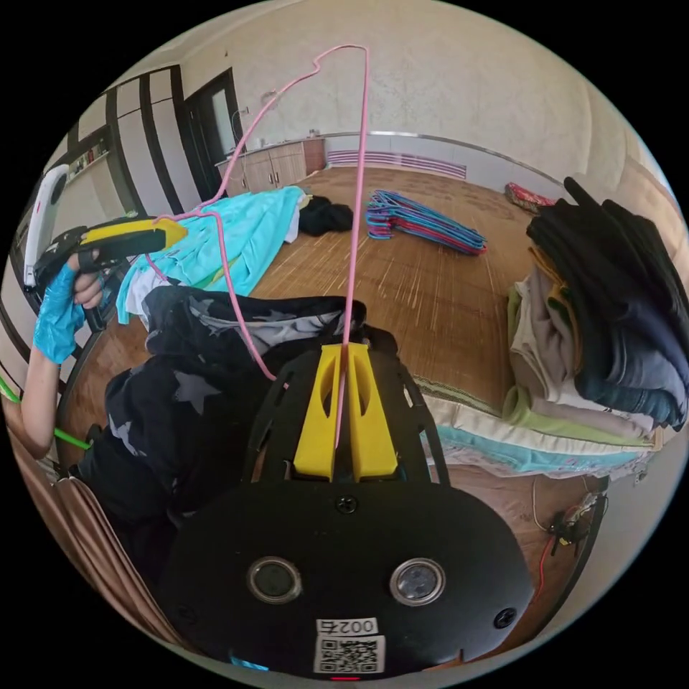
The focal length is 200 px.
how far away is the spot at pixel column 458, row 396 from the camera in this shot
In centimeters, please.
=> 29.9
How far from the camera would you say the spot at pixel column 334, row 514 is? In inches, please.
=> 1.6
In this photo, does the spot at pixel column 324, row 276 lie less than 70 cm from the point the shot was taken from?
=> yep
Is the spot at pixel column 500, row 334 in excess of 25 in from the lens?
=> nope
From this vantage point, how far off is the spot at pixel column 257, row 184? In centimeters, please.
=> 181.5
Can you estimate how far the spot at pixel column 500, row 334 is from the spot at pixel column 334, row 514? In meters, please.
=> 0.479
